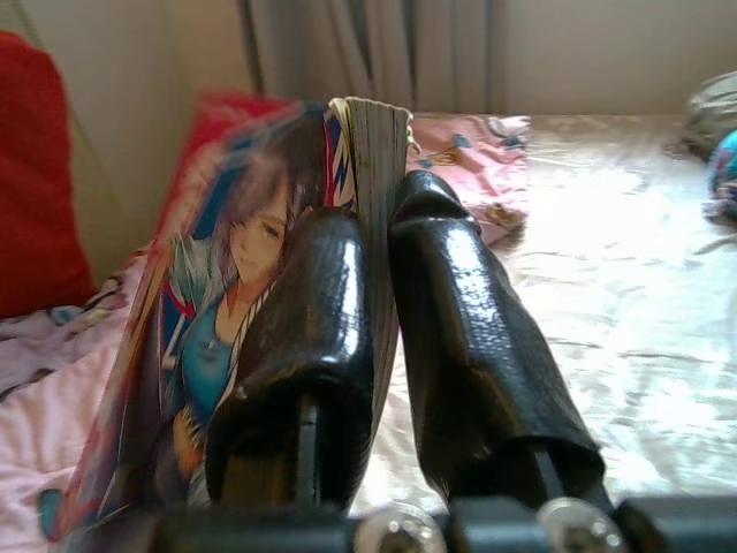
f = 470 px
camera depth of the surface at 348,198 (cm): 9.6
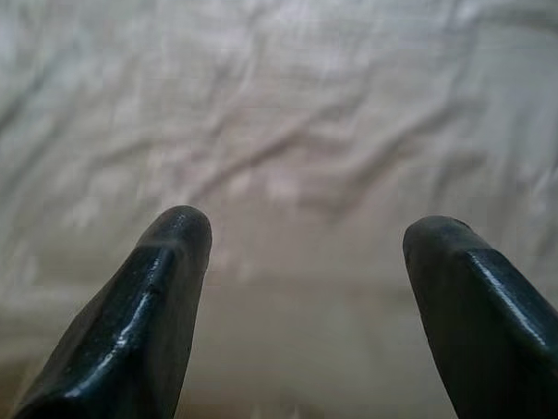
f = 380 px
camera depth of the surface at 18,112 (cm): 37.0
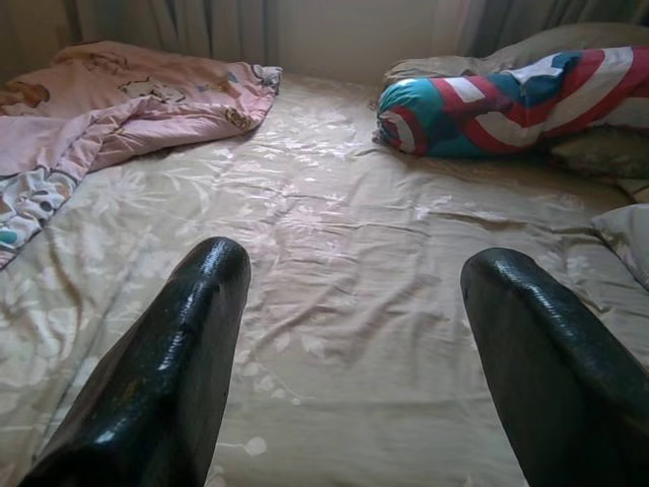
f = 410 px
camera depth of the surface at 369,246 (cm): 74.7
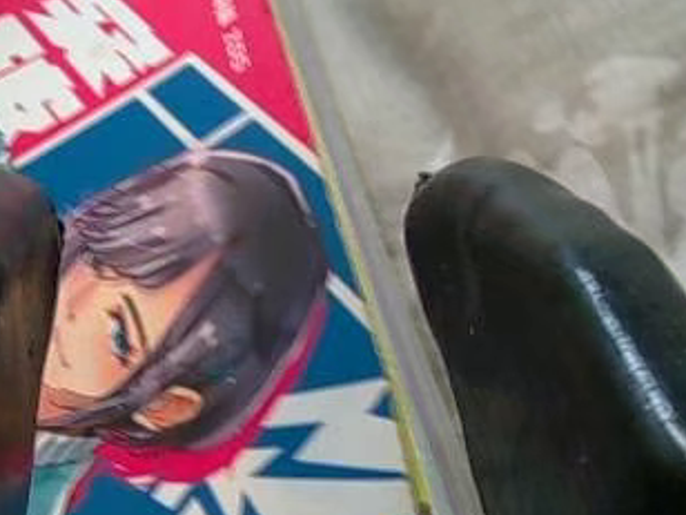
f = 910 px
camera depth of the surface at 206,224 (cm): 14.7
